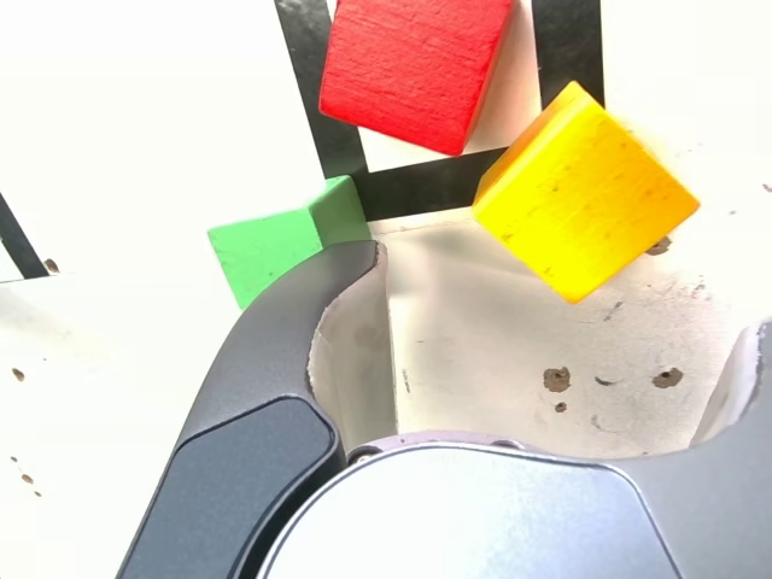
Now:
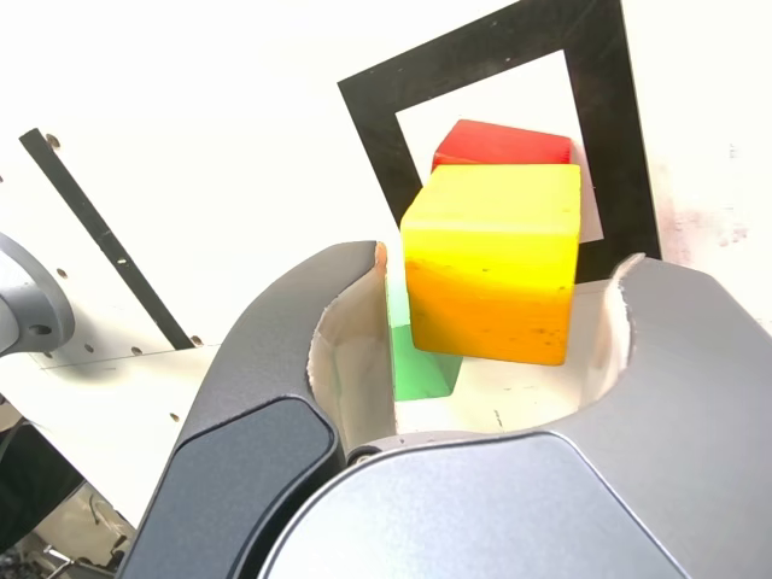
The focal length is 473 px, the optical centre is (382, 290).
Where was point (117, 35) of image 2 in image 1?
out of view
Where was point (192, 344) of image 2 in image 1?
[46, 271]
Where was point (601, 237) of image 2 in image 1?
hidden
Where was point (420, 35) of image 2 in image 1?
out of view
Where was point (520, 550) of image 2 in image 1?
on the gripper
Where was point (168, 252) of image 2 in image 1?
[21, 138]
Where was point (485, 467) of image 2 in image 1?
on the gripper
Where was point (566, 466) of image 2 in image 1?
on the gripper
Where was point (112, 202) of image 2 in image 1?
out of view
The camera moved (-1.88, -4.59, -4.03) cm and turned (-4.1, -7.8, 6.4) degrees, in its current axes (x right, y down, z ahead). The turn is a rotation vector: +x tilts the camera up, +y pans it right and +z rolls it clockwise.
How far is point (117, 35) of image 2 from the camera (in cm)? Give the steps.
Same point in image 1: out of view, so can't triangulate
Depth ≈ 20.0 cm
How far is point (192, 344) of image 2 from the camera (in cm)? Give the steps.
Same point in image 1: (46, 271)
Lens distortion: small
Without the rotation = (46, 271) rotated by (4.1, 7.8, -6.4) degrees = (132, 271)
Shift in y = 271 − 344 = -73 px
Pixels from centre = 271 − 290 = -19 px
Depth = (focal length × move down − pixels from centre × move ahead) ÷ shift = (473 × (-4.59) − (-19) × (-4.03)) ÷ (-73) = (-2171.07 − 76.57) ÷ (-73) = -2247.64 ÷ (-73) = 30.8 cm
